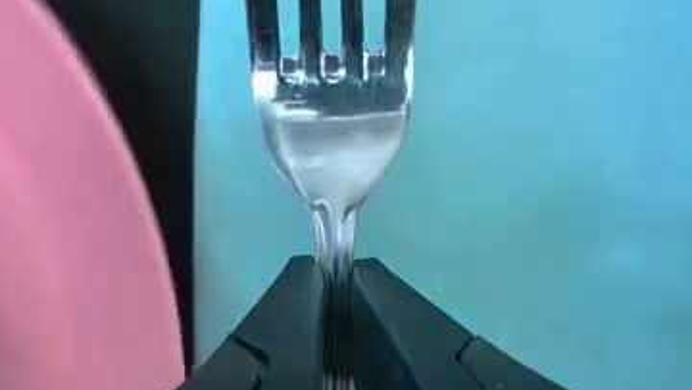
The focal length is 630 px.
<question>Estimate the distance between the camera and the surface at (127, 387).</question>
<answer>0.15 m.</answer>
<question>Which is further into the scene, the napkin at (581, 131) or the metal fork at (335, 135)?</question>
<answer>The napkin.</answer>
<question>Which is the far one, the surface at (172, 29) or the surface at (356, 342)?</question>
<answer>The surface at (172, 29).</answer>
<question>From the camera's point of view, which is nearer: the surface at (320, 158) or the surface at (458, 292)?</question>
<answer>The surface at (320, 158).</answer>
